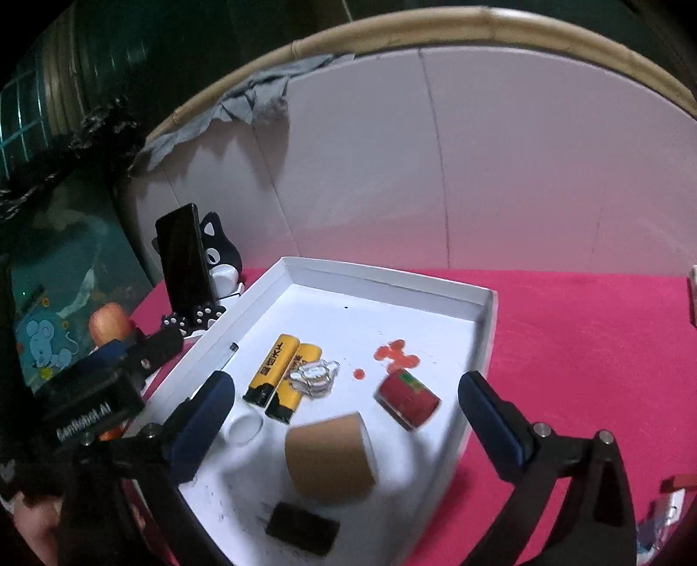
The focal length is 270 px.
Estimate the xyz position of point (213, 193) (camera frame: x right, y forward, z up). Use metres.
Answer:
(-0.190, 0.332, 0.144)

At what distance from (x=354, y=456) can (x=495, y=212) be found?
25.9 centimetres

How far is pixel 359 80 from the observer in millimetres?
196

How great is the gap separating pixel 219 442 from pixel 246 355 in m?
0.10

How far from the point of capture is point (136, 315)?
0.40m

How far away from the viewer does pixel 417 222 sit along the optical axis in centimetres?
28.1

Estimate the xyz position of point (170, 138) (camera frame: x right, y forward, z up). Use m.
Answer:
(-0.258, 0.282, 0.230)

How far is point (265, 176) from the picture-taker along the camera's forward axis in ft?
0.97

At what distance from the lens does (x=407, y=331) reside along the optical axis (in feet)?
0.82

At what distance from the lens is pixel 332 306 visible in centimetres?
30.0

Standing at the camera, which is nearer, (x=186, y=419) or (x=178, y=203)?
(x=186, y=419)

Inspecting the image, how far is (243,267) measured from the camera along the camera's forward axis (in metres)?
0.41

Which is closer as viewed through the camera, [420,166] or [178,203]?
[420,166]

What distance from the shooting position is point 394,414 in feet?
0.62

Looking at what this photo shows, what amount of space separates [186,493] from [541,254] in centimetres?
43.9

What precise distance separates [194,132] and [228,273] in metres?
0.20

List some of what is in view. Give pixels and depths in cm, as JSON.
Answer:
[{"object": "white tray", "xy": [384, 284], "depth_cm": 27.4}]
